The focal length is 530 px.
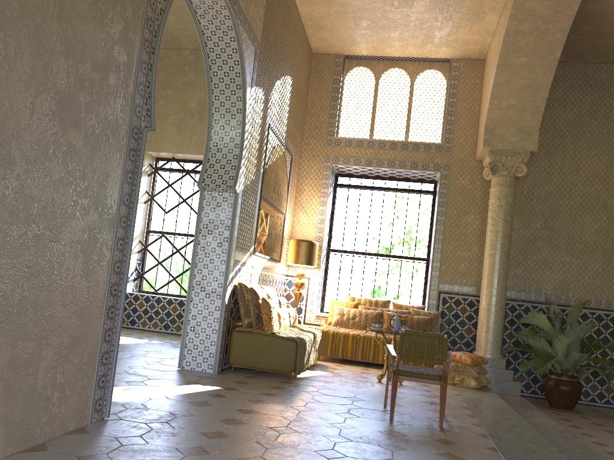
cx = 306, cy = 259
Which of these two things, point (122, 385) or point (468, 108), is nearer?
point (122, 385)

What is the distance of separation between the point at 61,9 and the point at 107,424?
3.84 meters

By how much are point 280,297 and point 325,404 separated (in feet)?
13.8

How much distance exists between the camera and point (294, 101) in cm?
1275

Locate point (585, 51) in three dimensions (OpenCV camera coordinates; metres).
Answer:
(6.62, -4.96, 12.62)

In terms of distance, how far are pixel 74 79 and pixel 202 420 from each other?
3.70 m

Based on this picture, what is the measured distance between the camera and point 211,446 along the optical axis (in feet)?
16.5

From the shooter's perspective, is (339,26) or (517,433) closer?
(517,433)

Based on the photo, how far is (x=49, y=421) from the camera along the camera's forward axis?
183 inches

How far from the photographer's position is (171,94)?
49.0ft

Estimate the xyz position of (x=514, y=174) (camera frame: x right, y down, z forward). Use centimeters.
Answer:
(485, -199, 1243)

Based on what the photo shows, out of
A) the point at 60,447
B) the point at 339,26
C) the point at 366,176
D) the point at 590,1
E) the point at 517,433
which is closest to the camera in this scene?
the point at 60,447

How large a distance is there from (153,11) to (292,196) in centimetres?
816

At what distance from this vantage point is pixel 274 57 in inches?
419

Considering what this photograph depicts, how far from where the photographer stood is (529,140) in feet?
40.0

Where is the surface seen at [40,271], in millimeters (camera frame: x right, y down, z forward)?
(-2175, 98, 4332)

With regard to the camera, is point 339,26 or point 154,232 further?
point 154,232

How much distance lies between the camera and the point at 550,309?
11.7 meters

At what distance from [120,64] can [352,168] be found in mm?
9474

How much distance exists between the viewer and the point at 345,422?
260 inches

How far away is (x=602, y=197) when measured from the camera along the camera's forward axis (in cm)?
1288

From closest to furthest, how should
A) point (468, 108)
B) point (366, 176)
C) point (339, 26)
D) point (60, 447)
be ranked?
1. point (60, 447)
2. point (339, 26)
3. point (468, 108)
4. point (366, 176)

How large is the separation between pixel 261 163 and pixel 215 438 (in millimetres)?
6304
